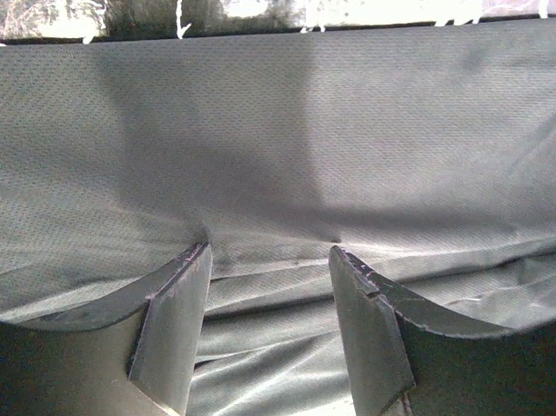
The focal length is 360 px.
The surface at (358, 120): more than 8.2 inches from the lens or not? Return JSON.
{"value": false}
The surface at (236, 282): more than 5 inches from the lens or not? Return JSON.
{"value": true}
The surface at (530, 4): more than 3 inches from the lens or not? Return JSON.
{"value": true}
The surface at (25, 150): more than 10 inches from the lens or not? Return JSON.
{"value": false}
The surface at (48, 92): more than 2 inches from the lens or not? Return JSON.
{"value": true}
